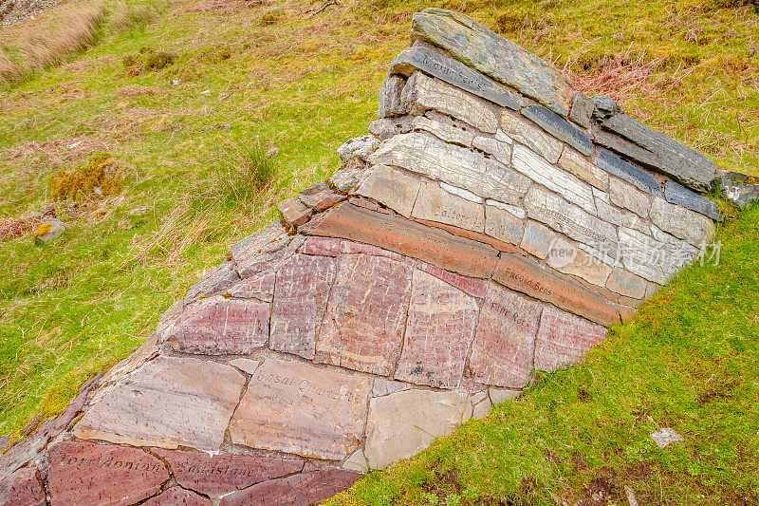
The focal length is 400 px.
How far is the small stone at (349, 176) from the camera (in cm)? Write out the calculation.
Edge pixels: (333, 188), (363, 161)
Real size ~ 35.0 cm
Size in the image = sqrt((363 - 333)**2 + (188 - 161)**2) = 40 px
Depth = focal length * real size / size in the image = 400 * 35.0 / 40 = 350.0 cm
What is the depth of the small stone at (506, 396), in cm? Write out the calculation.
Edge pixels: (488, 390), (521, 392)
Real size ~ 26.3 cm
Size in the image = sqrt((521 - 488)**2 + (392 - 390)**2) = 33 px
Depth = focal length * real size / size in the image = 400 * 26.3 / 33 = 318.8 cm
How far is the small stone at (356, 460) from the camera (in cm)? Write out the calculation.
Edge pixels: (341, 465), (368, 465)
Real size ~ 19.0 cm
Size in the image = 368 - 341 = 27 px
Depth = focal length * real size / size in the image = 400 * 19.0 / 27 = 281.5 cm
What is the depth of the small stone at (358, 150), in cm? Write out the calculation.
Edge pixels: (336, 151), (380, 141)
Real size ~ 42.7 cm
Size in the image = sqrt((380 - 336)**2 + (151 - 141)**2) = 45 px
Depth = focal length * real size / size in the image = 400 * 42.7 / 45 = 379.6 cm
